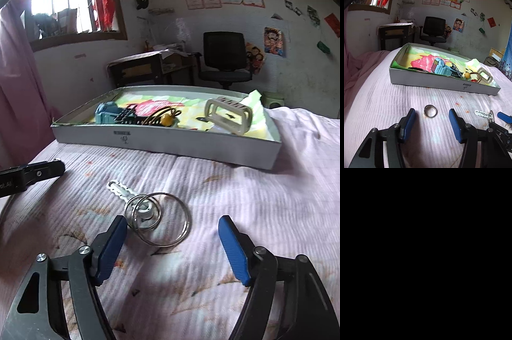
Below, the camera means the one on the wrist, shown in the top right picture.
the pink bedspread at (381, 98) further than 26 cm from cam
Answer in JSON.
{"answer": false}

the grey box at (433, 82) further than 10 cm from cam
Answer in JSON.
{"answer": true}

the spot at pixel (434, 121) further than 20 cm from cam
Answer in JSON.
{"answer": false}

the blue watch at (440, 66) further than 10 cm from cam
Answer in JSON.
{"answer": true}

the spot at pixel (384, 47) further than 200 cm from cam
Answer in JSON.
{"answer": false}

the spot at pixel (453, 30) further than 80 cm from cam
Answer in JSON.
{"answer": true}

